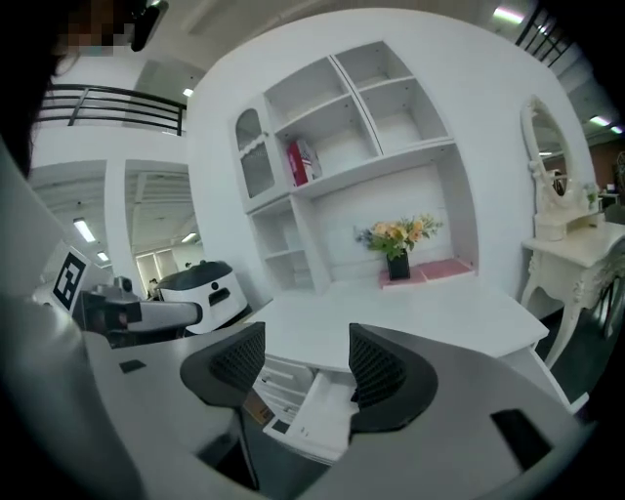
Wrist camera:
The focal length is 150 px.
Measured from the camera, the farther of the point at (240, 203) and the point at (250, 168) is the point at (240, 203).
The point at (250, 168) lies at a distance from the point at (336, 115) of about 0.502 metres.
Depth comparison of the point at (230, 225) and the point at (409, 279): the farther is the point at (230, 225).
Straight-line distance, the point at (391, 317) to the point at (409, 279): 0.246 metres.
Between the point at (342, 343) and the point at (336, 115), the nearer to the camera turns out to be the point at (342, 343).
